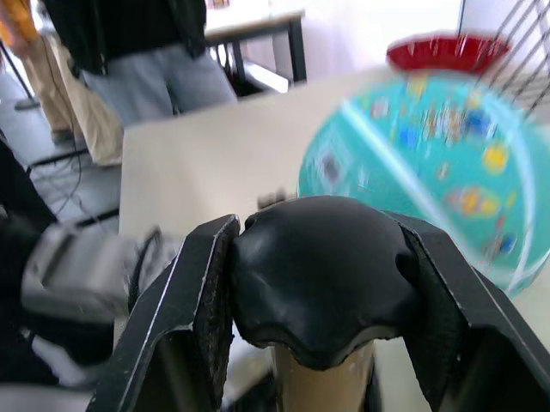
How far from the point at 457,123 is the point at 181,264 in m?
0.159

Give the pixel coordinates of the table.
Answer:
[198, 163]

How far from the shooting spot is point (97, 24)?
0.856m

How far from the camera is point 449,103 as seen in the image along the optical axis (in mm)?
176

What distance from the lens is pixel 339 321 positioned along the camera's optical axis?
61 mm

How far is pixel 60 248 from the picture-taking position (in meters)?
0.231

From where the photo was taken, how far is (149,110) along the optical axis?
1023 mm

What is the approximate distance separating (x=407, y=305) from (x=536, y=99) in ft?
1.996

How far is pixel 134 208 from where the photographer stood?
448 mm

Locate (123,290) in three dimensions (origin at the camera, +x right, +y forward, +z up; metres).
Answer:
(-0.103, 0.229, -0.059)

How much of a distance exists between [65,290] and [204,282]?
0.208 metres

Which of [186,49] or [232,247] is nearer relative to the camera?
[232,247]

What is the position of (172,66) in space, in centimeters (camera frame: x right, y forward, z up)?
(-30.3, 100.5, 41.6)

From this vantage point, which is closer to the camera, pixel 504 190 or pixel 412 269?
pixel 412 269

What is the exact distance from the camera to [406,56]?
731 millimetres

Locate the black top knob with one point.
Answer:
(314, 265)

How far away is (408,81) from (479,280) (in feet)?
0.550

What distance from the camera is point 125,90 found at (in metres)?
0.973

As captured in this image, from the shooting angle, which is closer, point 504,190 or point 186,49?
point 504,190
